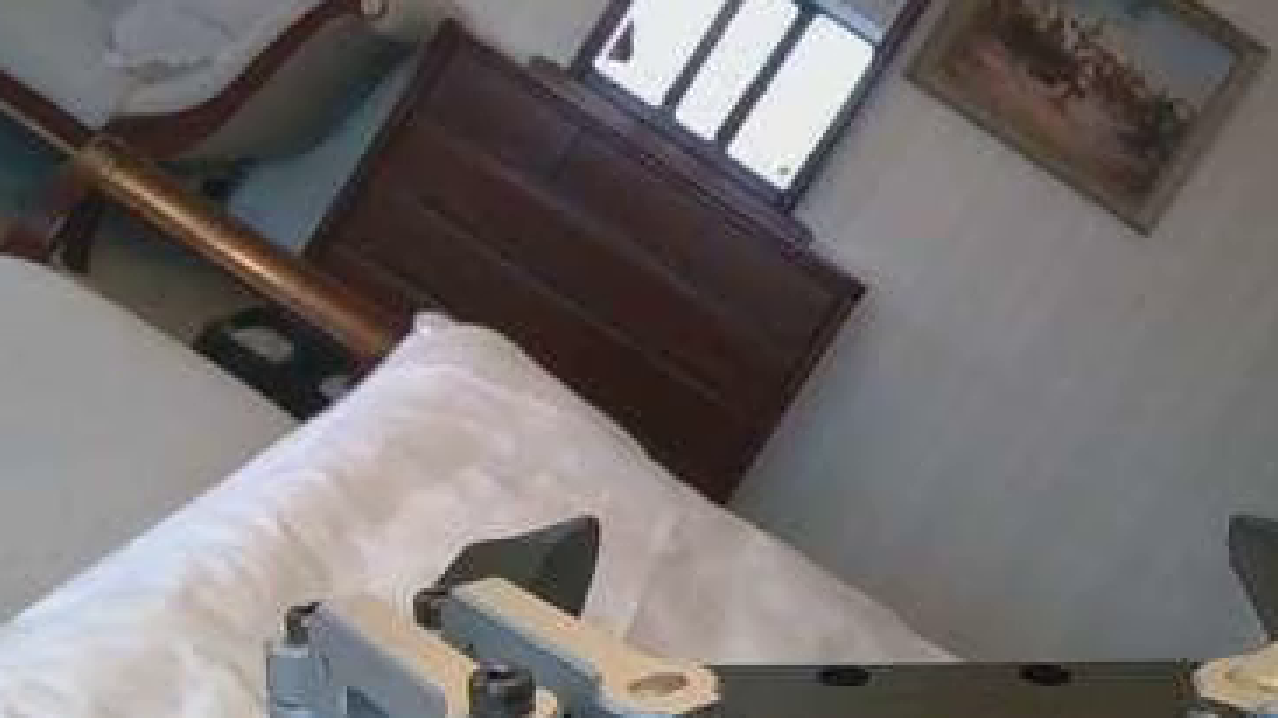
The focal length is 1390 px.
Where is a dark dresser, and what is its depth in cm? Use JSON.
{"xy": [512, 208], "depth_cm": 316.6}
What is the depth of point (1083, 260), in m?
3.721
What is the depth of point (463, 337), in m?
1.712
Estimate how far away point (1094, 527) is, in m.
3.766
